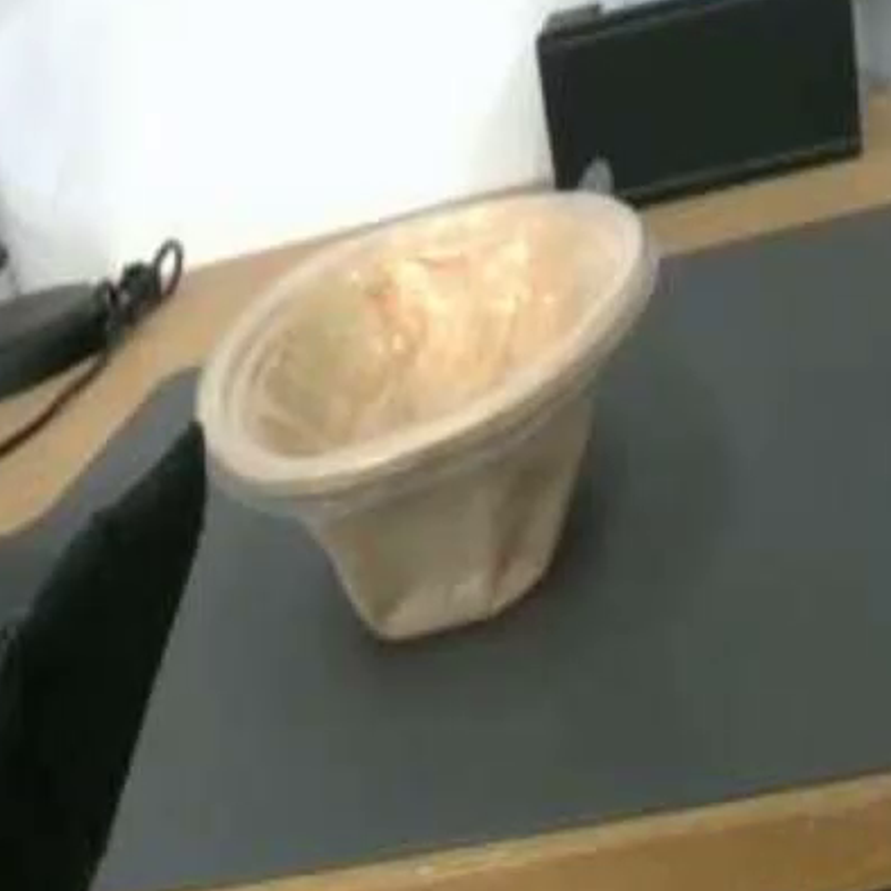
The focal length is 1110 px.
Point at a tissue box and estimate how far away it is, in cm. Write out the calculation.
Location: (726, 82)
Endpoints: (548, 117), (853, 47)
Span in pixels = sqrt((853 - 548)**2 + (117 - 47)**2) = 313 px
True span ~ 18.9 cm
Distance from the camera = focal length * true span / span in pixels = 1110 * 18.9 / 313 = 67.0 cm
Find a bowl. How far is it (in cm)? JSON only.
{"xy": [454, 316], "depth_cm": 44.7}
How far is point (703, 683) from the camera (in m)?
0.310
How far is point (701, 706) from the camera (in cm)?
30.3
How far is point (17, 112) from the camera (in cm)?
87.8
